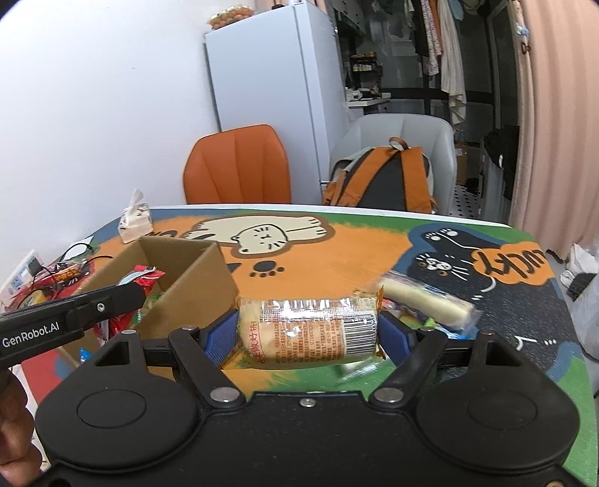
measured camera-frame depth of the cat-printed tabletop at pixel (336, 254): 44.4 centimeters
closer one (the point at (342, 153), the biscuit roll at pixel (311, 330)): the biscuit roll at pixel (311, 330)
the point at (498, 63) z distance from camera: 192.3 centimeters
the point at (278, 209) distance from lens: 63.9 centimeters
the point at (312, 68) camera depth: 98.7 centimeters
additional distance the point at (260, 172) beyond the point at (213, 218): 51.6 centimeters
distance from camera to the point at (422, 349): 7.9 centimeters
